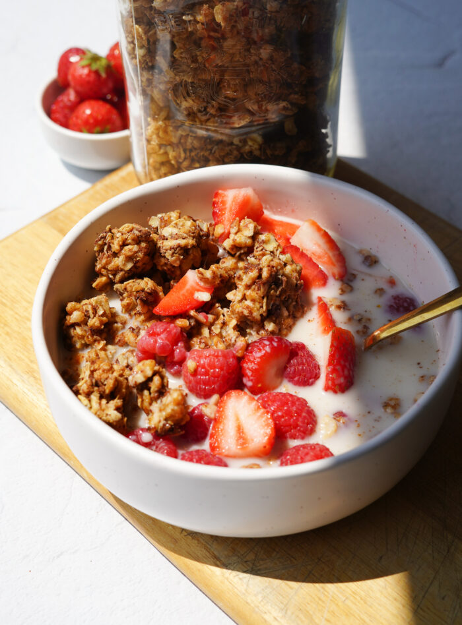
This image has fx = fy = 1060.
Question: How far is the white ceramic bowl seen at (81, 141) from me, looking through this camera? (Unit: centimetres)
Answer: 54.1 cm.

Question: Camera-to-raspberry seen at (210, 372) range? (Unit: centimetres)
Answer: 39.0 cm.

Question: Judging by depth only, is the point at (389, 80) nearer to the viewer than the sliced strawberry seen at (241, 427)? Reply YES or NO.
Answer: NO.

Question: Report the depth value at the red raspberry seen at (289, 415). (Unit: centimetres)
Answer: 38.3 cm.

